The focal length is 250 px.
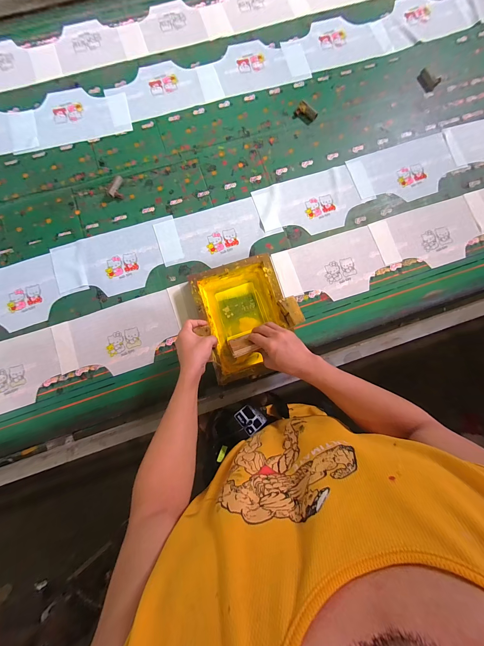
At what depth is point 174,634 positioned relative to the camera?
7.24 inches

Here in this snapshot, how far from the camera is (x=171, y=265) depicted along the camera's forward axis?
25.43 inches

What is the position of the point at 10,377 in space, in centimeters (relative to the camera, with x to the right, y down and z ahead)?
(-54.8, 13.0, 59.5)

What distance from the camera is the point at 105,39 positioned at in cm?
75.3

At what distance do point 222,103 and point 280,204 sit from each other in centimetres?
35.9

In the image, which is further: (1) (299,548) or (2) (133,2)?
(2) (133,2)

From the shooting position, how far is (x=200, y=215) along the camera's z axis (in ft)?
2.20

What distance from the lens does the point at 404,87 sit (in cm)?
74.5

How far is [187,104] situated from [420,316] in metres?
0.88

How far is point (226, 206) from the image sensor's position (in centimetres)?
67.6

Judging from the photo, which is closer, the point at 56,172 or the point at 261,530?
the point at 261,530

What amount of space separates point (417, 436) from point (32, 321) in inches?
32.85

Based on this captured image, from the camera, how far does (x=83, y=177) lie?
0.69 meters

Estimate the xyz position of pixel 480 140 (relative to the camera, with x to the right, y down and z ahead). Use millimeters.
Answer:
(668, -510, 704)

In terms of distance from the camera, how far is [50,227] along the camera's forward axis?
663mm

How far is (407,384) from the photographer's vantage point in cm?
157.9

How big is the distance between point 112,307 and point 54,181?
40.4cm

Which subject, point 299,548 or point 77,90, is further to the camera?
point 77,90

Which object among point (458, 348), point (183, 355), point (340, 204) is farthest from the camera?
point (458, 348)

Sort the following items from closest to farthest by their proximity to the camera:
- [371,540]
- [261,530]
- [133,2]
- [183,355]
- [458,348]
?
[371,540]
[261,530]
[183,355]
[133,2]
[458,348]

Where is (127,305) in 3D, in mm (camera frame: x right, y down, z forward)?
(-286, -43, 627)

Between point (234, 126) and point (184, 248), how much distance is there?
391 mm

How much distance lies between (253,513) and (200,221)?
63.2 cm
